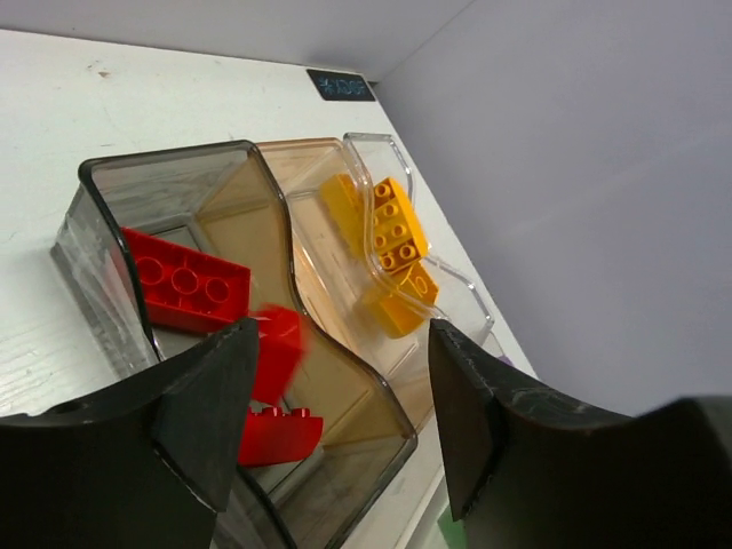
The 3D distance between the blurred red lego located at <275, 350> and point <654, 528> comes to 16.2 cm.
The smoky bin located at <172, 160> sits 17.5 cm from the camera.
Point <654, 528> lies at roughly 4.1 cm from the camera.
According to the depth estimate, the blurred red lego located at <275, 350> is 19.0 cm from the camera.
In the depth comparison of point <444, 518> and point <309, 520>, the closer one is point <309, 520>.
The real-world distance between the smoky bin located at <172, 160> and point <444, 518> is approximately 27.7 cm.
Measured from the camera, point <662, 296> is 48.4 cm away.
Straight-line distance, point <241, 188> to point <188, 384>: 14.3 cm.
